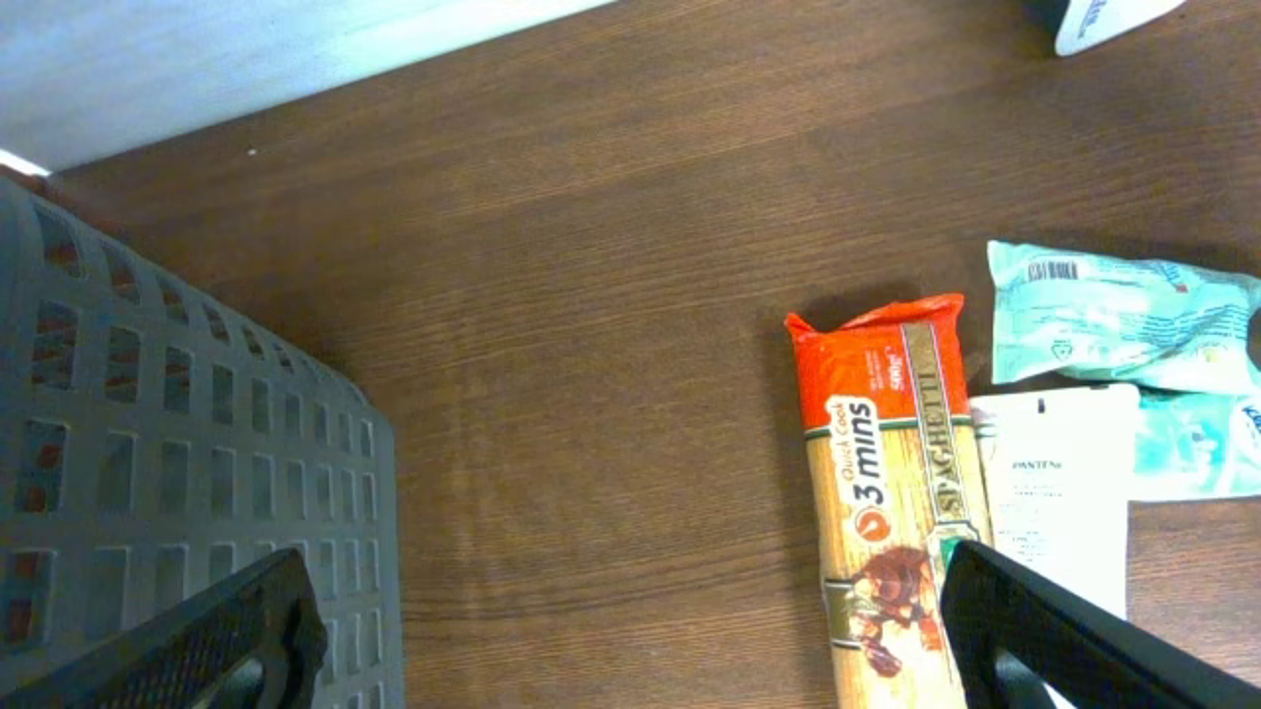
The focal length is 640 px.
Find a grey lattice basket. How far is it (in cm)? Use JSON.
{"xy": [199, 450], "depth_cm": 23.2}
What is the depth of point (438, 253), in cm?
44.9
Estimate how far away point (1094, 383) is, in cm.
32.8
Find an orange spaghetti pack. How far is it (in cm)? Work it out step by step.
Location: (891, 442)
Endpoints: (820, 518), (984, 496)
Size in pixels = √((984 - 820)² + (518 - 496)²) = 165 px
True size ≈ 8.0 cm
Distance = focal length × true size / size in pixels = 640 × 8.0 / 165 = 31.0 cm
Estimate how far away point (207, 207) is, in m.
0.504
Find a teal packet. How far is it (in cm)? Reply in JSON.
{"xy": [1100, 318], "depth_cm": 32.1}
